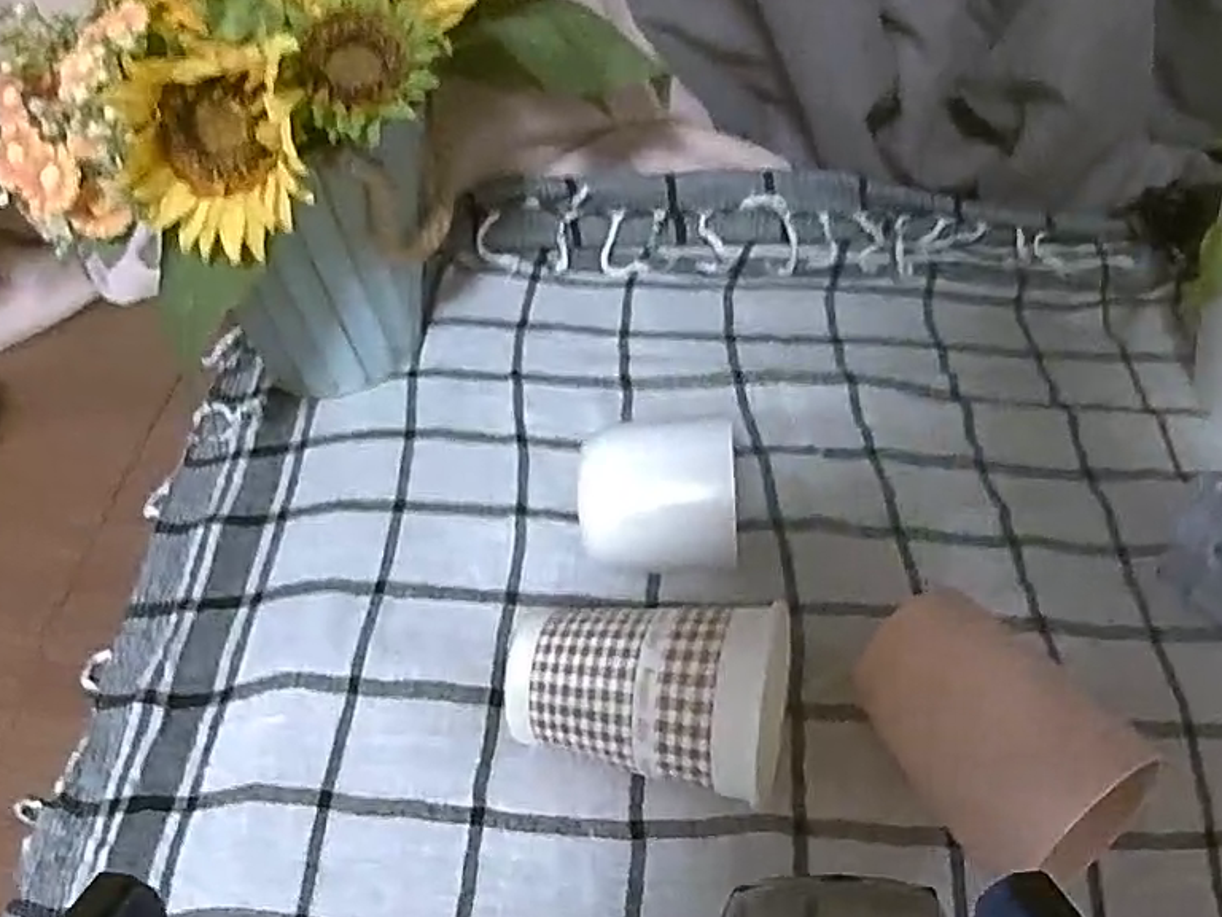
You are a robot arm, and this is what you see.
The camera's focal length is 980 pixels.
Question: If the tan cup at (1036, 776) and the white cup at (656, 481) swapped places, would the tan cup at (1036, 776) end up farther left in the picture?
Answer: yes

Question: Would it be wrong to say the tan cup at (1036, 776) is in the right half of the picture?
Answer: no

